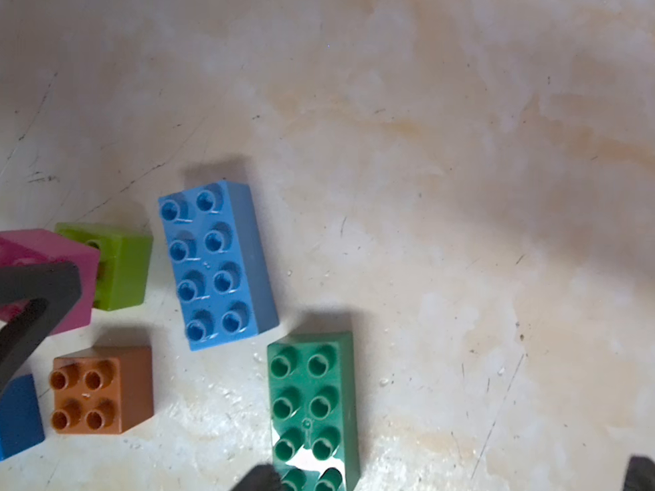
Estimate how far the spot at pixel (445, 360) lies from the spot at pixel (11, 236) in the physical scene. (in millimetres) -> About 181mm.
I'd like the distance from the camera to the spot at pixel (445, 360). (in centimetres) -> About 20.0cm.
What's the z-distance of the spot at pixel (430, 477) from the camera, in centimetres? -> About 20.2cm.
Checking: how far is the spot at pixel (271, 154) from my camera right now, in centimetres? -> About 22.6cm.
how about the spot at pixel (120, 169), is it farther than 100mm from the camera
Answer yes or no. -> Yes.
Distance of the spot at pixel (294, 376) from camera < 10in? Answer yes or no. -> Yes.
